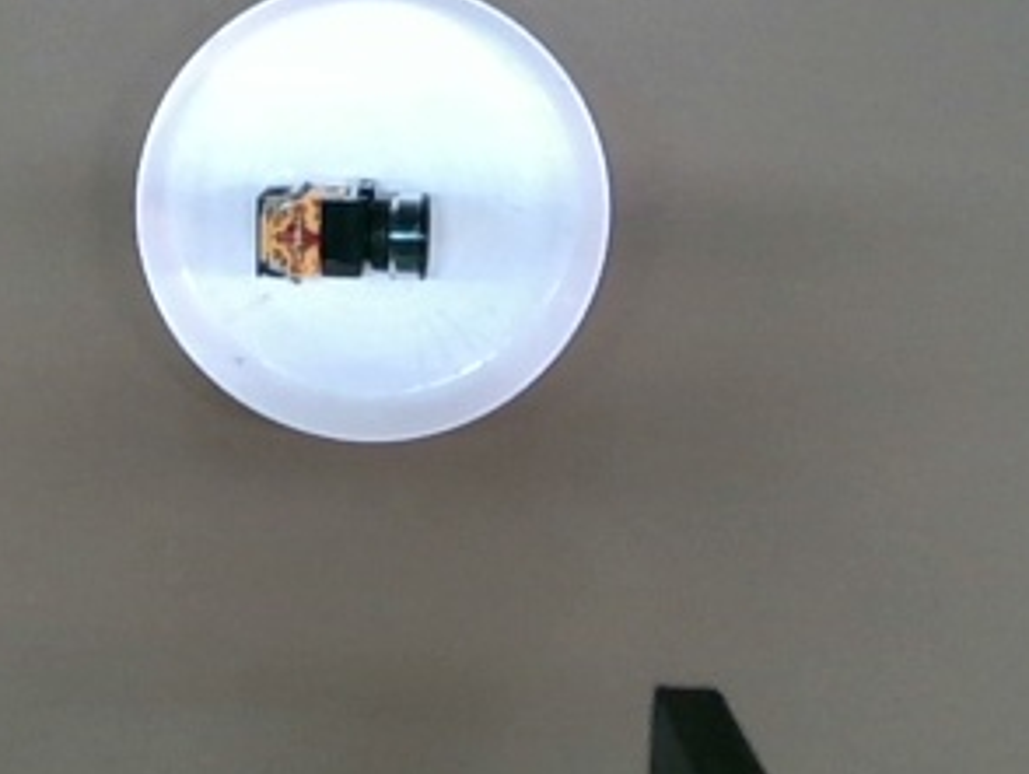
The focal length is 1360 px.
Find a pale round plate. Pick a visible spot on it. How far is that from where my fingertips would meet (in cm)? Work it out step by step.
Where the fingertips would meet: at (265, 719), depth ≈ 16.4 cm
Pale round plate: at (397, 82), depth ≈ 53.4 cm
Forward = object depth - fingertip depth = 53.4 - 16.4 = 37.0 cm
Right of the fingertips ≈ 2.7 cm
Down from the fingertips ≈ -11.6 cm
Total distance = √(forward² + right² + down²) = √(37.0² + 2.7² + (-11.6)²) = 38.9 cm
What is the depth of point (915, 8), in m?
0.53
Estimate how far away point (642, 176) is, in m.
0.54
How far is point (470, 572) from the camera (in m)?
0.57
